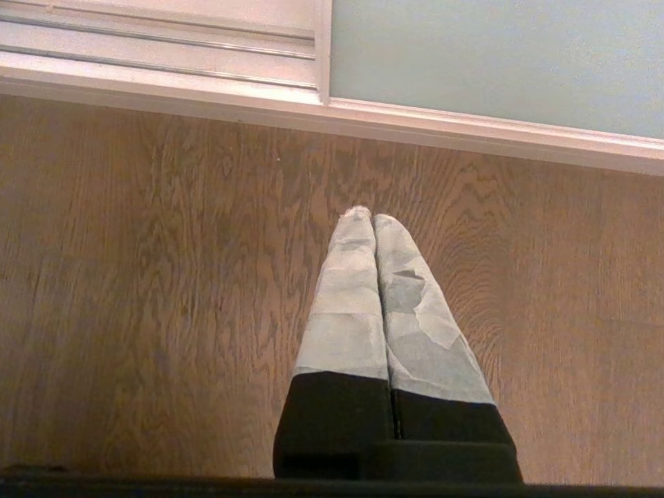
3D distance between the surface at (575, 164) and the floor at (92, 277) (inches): 28.2
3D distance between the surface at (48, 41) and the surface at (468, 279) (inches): 25.8
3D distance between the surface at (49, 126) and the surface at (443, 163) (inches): 22.6
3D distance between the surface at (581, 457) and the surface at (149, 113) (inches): 31.1
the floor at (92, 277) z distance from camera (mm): 618
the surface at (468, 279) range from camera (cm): 64.0
